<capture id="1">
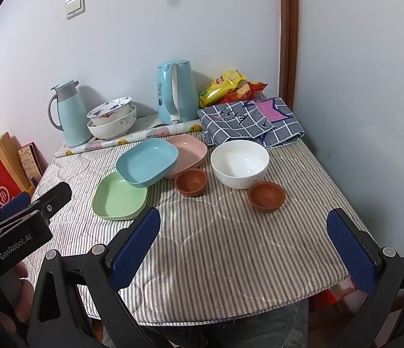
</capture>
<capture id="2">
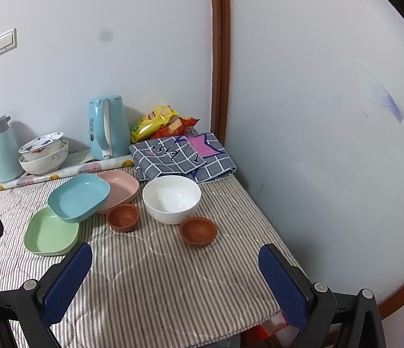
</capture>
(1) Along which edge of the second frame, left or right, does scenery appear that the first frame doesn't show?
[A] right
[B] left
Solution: [A]
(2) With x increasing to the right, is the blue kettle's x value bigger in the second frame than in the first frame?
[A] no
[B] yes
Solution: [A]
